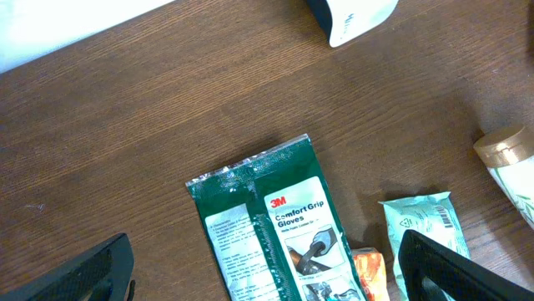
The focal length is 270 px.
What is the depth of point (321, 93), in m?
0.320
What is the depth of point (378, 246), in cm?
29.6
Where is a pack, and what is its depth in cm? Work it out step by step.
Position in the image: (275, 233)
Edge pixels: (218, 262), (337, 216)
Size in the image = sqrt((337 - 218)^2 + (262 - 216)^2) = 128 px
True size ≈ 13.2 cm
Distance from the camera = focal length * true size / size in the image = 270 * 13.2 / 128 = 27.8 cm
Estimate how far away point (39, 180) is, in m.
0.305
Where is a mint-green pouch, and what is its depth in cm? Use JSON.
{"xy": [423, 213], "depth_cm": 27.5}
